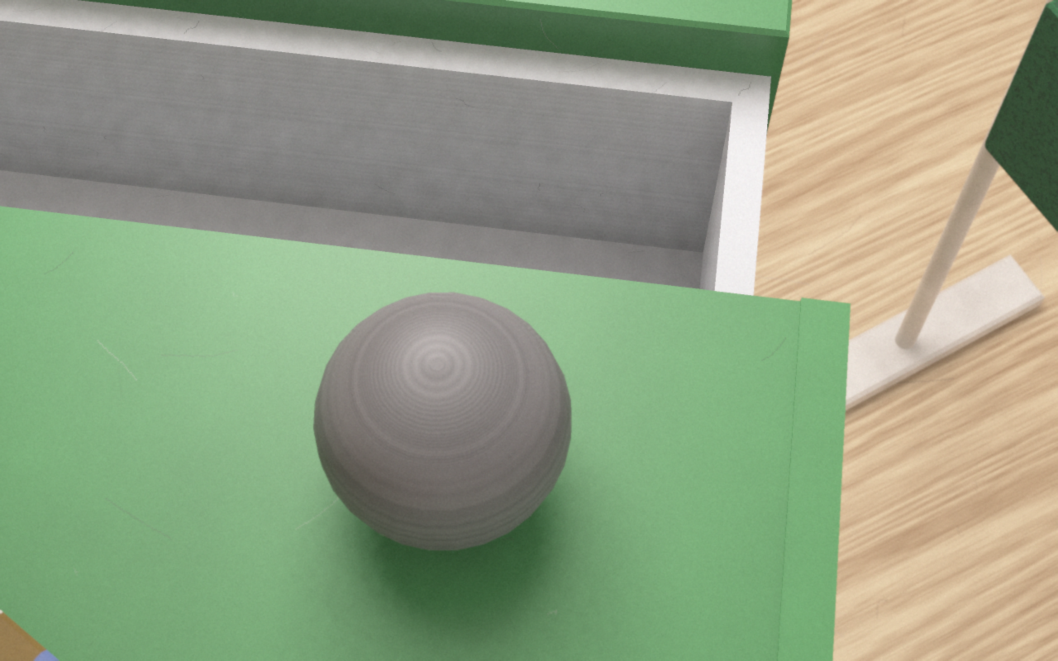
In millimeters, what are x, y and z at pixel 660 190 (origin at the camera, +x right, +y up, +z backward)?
(32, 34, -392)

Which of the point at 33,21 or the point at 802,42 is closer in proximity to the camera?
the point at 33,21

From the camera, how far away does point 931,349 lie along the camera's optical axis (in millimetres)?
833

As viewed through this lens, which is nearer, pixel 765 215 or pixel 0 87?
pixel 0 87

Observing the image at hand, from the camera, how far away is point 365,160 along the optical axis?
0.398 m

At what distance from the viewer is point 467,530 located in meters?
0.256

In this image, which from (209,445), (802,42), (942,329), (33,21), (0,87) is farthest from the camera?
(802,42)

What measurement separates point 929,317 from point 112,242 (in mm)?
606

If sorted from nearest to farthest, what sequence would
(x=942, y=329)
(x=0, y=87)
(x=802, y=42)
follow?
(x=0, y=87)
(x=942, y=329)
(x=802, y=42)

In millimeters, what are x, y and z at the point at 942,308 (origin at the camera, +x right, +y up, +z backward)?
(217, 11, -844)

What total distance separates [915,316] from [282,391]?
1.839ft

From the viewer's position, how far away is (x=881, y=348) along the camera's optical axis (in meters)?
0.833

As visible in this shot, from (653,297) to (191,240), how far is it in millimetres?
89

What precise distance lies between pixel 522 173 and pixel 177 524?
145mm

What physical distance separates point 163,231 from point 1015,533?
59.3cm

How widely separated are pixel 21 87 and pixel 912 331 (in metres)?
0.534

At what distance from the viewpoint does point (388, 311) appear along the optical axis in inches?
10.24

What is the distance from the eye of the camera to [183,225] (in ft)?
1.373

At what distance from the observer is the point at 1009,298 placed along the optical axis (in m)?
0.847

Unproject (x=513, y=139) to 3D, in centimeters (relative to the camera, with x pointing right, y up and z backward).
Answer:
(-0.4, 4.5, -38.0)

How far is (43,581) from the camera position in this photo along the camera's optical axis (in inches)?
10.93

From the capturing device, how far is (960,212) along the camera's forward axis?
71.5 centimetres
